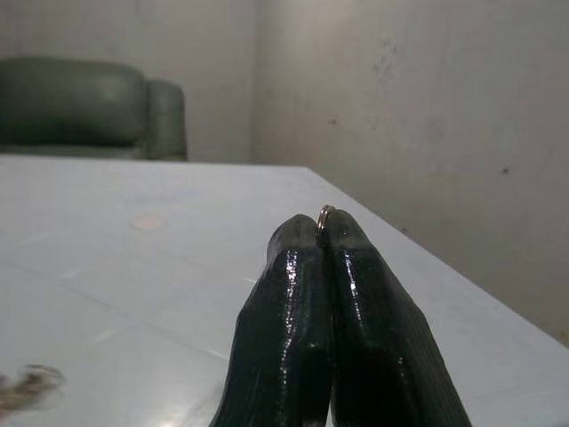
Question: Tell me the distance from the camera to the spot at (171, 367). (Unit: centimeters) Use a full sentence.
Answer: From where the picture was taken, the spot at (171, 367) is about 27.5 centimetres away.

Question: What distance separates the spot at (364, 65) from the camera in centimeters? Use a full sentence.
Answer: The spot at (364, 65) sits 88.2 centimetres from the camera.

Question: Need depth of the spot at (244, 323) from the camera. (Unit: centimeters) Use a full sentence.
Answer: From the lens, the spot at (244, 323) is about 6.3 centimetres away.

